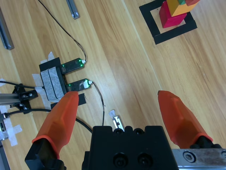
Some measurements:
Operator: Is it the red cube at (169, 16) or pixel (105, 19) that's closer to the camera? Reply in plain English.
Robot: In the comparison between the red cube at (169, 16) and pixel (105, 19), the closer to the camera is the red cube at (169, 16).
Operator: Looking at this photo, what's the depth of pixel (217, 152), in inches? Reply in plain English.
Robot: Seen from the camera, pixel (217, 152) lies at a depth of 2.9 in.
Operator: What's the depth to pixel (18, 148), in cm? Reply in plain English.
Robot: The range from the camera to pixel (18, 148) is 34.2 cm.
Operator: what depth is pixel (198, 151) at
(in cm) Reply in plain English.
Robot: Along the camera's viewing axis, pixel (198, 151) is 7.4 cm out.
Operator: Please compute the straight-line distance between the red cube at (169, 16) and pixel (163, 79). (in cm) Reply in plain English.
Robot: The Euclidean distance from the red cube at (169, 16) to pixel (163, 79) measures 13.3 cm.
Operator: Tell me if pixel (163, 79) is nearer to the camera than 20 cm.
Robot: no
